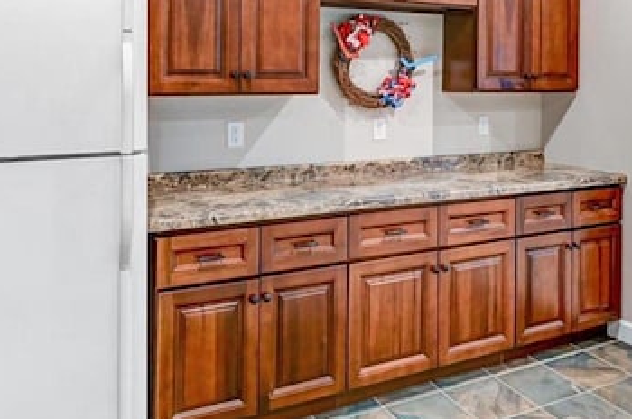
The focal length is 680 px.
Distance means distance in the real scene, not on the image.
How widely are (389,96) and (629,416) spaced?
6.07 feet

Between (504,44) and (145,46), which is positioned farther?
(504,44)

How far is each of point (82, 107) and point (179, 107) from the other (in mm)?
1000

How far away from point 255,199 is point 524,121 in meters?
1.91

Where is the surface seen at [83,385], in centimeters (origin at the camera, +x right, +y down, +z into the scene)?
(-69, 53, 208)

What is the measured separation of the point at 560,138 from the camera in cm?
388

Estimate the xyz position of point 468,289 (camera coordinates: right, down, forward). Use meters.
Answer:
(0.71, 0.37, 3.09)

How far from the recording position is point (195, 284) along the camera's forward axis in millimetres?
2493

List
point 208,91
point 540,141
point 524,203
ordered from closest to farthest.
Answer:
point 208,91, point 524,203, point 540,141

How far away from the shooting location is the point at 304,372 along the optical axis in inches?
108

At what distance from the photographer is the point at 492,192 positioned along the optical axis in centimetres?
310

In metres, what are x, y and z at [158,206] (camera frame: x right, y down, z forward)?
(-0.60, -0.01, 2.67)

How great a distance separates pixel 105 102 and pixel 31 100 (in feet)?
0.64

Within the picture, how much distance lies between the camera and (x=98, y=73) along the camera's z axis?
2.04 meters

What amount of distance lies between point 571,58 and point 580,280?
3.99 ft

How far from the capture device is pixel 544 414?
2.78 metres

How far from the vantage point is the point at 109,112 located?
206 cm

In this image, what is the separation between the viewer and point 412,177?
3.54 m

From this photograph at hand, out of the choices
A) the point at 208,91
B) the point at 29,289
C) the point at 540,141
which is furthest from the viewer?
the point at 540,141

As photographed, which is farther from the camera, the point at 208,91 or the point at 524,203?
the point at 524,203

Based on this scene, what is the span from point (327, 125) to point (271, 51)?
0.61m

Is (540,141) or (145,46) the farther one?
(540,141)

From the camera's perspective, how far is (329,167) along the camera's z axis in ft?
10.9
